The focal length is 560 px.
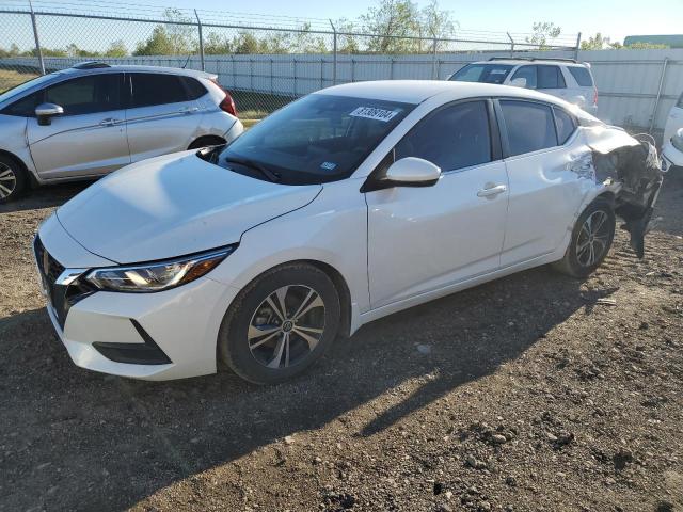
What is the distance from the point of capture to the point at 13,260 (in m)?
5.07

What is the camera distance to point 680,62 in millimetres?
15859

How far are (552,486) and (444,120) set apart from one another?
7.66ft

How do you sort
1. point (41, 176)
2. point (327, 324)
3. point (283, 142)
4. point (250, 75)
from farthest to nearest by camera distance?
point (250, 75)
point (41, 176)
point (283, 142)
point (327, 324)

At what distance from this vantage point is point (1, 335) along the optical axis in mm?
3738

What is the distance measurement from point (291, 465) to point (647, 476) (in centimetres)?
172

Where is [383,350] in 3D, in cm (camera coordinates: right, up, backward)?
(28, -63, -378)

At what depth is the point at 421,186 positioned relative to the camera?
3.42 metres

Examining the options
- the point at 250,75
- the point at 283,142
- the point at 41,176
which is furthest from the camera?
the point at 250,75

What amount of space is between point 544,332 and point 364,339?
53.1 inches

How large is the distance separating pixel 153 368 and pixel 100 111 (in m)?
5.32

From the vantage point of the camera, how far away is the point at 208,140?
7.85 meters

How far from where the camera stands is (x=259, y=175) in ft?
11.5

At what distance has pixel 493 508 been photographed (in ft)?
8.23

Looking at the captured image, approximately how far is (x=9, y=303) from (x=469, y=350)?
133 inches

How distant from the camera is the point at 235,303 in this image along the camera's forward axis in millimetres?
2967

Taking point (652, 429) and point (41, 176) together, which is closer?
point (652, 429)

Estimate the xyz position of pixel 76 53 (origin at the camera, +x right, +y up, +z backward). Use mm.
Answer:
(-6467, 4932, -13773)

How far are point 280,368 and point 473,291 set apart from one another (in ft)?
6.80

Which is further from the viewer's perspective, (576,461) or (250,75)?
(250,75)

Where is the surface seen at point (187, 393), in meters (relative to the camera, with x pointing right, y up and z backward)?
(-0.88, -0.78, -3.22)

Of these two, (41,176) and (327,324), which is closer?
(327,324)

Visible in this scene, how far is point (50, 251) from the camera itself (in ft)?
10.2
